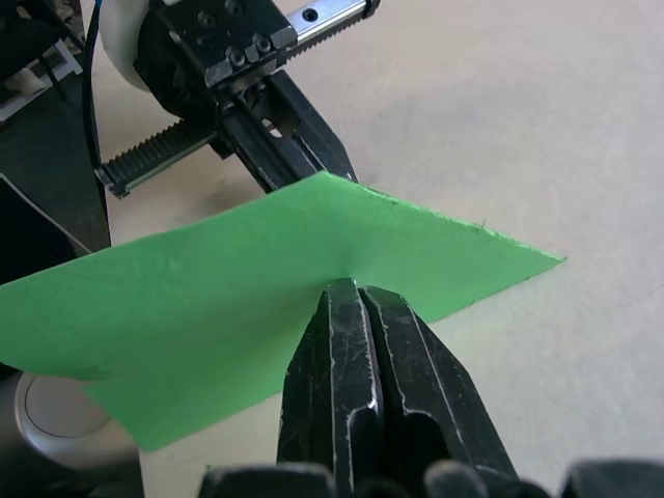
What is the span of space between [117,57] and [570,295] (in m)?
0.177

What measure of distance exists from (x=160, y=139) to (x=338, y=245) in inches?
3.75

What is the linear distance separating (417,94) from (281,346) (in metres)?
0.155

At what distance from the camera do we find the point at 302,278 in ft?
0.328

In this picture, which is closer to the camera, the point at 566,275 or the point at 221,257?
the point at 221,257

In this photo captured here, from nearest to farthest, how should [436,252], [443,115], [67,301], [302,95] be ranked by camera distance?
1. [67,301]
2. [436,252]
3. [302,95]
4. [443,115]

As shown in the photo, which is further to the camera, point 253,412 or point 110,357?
point 253,412

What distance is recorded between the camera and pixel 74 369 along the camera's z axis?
97mm

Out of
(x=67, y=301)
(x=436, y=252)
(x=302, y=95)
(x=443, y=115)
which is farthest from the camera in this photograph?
(x=443, y=115)

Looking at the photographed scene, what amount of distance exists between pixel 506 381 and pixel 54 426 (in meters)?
0.282

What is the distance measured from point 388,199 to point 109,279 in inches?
2.50

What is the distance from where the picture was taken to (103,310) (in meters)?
0.091

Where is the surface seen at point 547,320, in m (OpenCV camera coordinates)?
(0.066, 0.023, 0.123)

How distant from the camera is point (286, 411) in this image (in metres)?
0.064

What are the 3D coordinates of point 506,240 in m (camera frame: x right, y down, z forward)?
(0.048, -0.002, 0.111)

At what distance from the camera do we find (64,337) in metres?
0.091

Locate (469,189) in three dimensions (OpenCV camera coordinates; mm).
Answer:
(56, -23, 165)

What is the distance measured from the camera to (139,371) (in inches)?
4.11

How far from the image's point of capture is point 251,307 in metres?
0.102

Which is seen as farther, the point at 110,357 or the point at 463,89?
the point at 463,89

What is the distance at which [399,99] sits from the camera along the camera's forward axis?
0.695 ft

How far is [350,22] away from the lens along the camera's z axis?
0.494 feet
